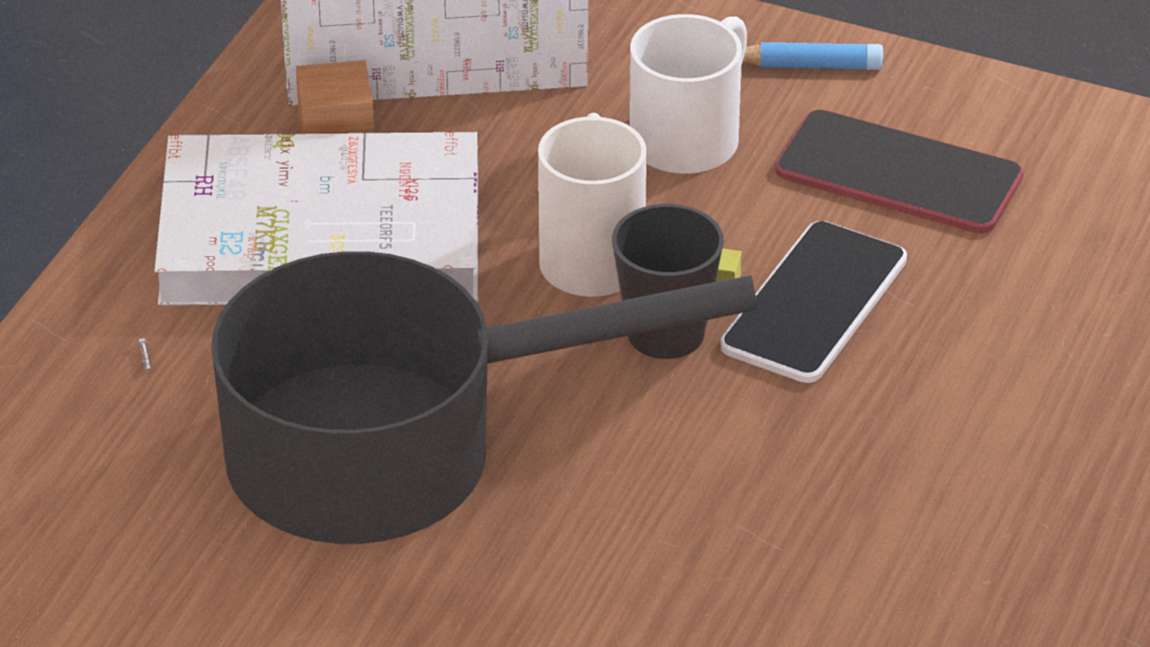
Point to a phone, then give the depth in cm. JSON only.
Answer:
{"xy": [814, 301], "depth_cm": 251.6}

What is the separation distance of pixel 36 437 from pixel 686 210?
1.445 ft

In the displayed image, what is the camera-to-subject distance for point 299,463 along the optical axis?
2.316 m

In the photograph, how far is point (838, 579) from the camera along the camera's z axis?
2333 mm

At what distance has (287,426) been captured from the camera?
229.8 centimetres

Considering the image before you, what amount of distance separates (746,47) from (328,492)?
1.837 ft

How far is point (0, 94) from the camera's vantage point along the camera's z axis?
3919 mm

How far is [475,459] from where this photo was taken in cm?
237.9

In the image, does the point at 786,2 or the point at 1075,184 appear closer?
the point at 1075,184

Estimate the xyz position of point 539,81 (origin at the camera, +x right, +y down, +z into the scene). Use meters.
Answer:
(-0.025, -0.170, 2.695)

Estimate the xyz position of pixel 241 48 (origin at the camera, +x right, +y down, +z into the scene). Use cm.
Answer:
(-23.8, -19.7, 273.7)

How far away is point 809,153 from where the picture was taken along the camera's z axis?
8.639 ft

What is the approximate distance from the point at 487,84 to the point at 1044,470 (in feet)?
1.725

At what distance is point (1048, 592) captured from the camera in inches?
91.51

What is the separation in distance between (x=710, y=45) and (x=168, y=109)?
4.455 ft

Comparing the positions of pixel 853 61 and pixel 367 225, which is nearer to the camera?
pixel 367 225

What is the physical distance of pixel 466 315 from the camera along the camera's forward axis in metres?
2.396

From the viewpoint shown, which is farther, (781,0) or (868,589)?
(781,0)

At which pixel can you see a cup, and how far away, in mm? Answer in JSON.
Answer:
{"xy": [666, 265], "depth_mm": 2500}
